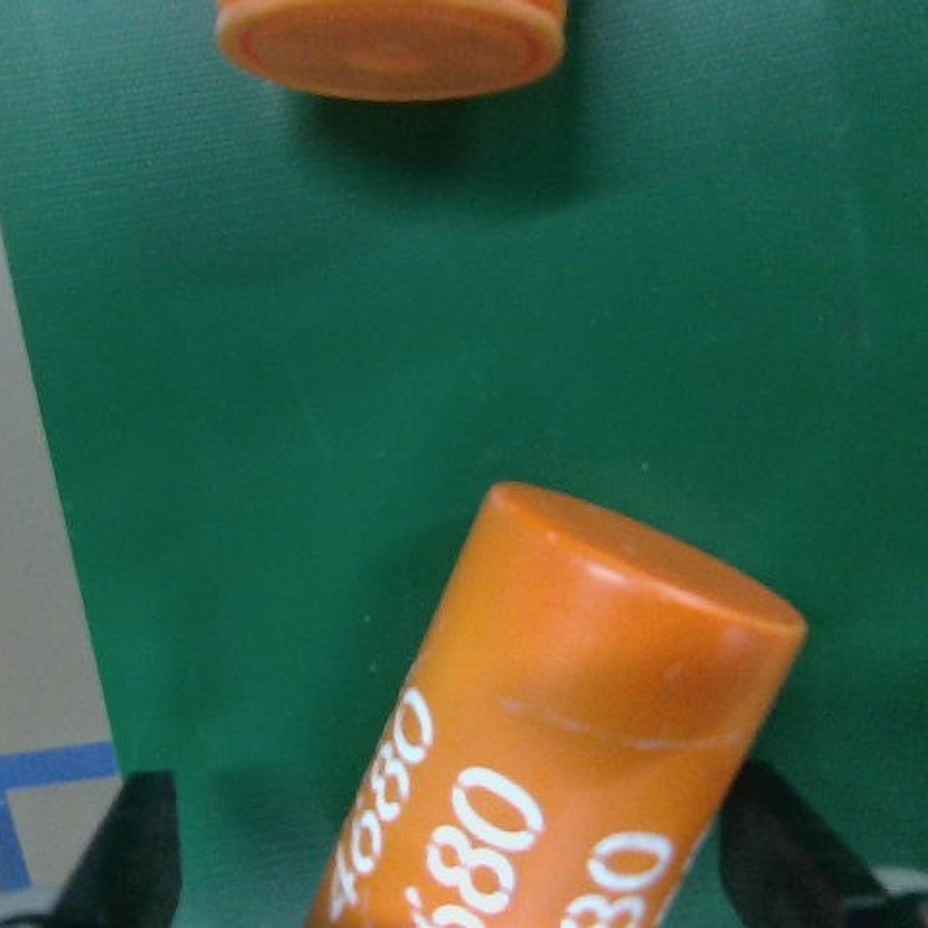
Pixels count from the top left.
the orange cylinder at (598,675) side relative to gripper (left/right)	right
